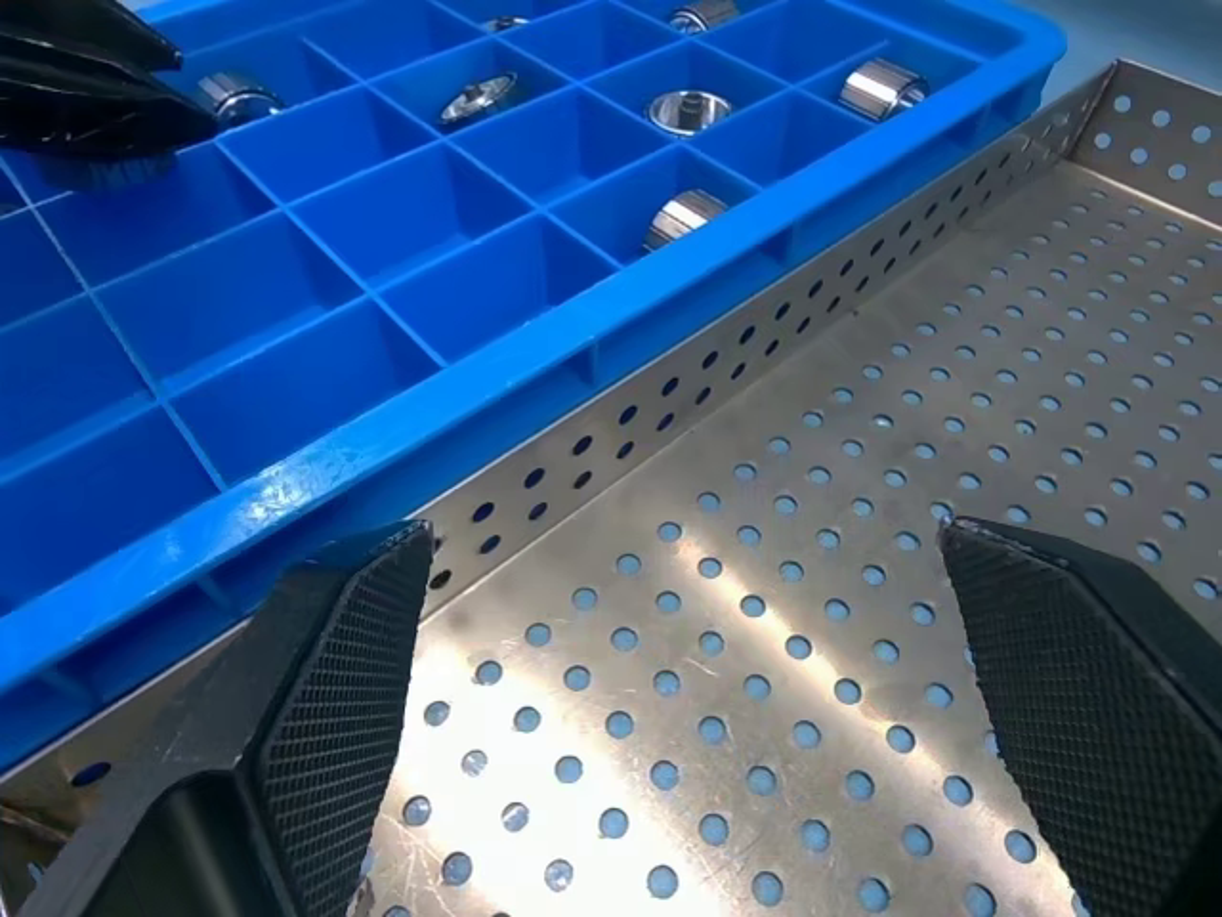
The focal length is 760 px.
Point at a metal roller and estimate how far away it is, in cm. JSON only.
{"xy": [690, 209], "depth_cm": 25.7}
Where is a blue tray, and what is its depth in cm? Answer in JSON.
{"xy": [270, 396], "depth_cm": 20.8}
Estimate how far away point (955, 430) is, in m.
0.25
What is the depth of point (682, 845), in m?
0.17
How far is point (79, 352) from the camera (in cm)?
21.4
